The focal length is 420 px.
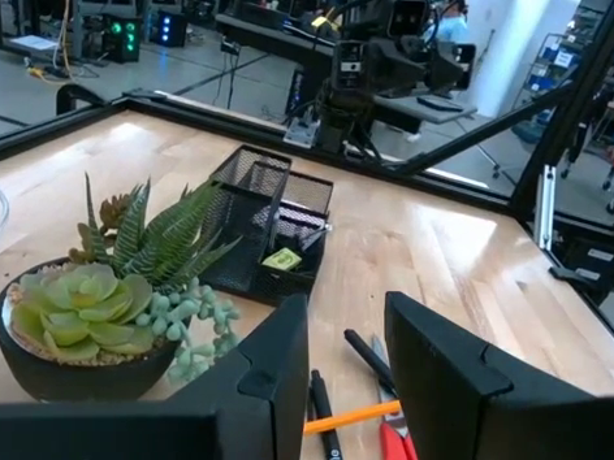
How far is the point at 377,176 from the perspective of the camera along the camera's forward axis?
0.746 metres

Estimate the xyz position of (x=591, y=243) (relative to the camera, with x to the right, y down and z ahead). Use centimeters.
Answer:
(51.2, 2.5, 75.5)

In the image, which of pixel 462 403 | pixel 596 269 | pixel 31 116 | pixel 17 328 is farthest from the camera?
pixel 31 116

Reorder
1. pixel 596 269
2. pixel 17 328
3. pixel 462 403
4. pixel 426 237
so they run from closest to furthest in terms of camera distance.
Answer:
pixel 462 403, pixel 17 328, pixel 426 237, pixel 596 269

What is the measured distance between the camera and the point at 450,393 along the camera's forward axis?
6.7 cm

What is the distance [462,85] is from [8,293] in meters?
0.481

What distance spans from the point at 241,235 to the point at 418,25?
365mm

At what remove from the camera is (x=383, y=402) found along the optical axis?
0.303 m

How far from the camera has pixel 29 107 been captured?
2837 mm

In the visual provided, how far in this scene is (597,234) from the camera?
29.46 inches

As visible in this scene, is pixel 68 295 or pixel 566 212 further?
pixel 566 212

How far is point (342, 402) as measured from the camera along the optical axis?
0.296m

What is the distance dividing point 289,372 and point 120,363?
17.3 cm

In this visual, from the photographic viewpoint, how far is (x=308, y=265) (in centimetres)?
40.3

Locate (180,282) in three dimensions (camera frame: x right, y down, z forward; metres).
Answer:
(-0.074, 0.031, 0.245)

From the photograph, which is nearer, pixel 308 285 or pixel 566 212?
pixel 308 285

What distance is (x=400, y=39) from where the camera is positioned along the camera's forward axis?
500mm

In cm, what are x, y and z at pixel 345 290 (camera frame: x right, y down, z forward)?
(3.8, 6.0, 41.6)

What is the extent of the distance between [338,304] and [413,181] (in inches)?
16.19

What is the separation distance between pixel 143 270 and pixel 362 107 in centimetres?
54.5

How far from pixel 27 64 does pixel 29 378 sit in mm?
4304

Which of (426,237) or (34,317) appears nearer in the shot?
(34,317)

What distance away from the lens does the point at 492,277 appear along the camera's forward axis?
0.523 metres
